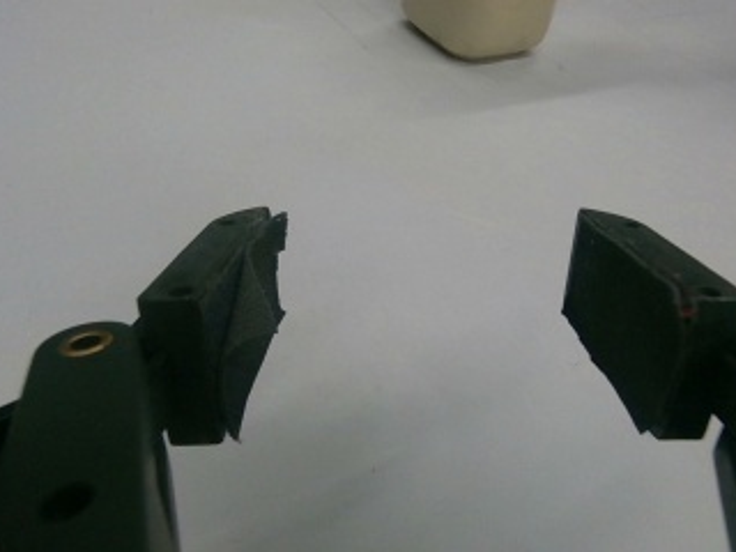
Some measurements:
[INFO] depth of the spot at (x=569, y=468): 14.1 centimetres
[INFO] estimated 3D distance, the spot at (x=129, y=210) to the spot at (x=537, y=341): 15.7 centimetres
[INFO] the spot at (x=691, y=316) z distance from camera: 7.2 centimetres
[INFO] closest between the spot at (x=336, y=81) and the spot at (x=658, y=81): the spot at (x=336, y=81)
[INFO] nearer to lens (the spot at (x=221, y=267) / the spot at (x=537, y=341)): the spot at (x=221, y=267)
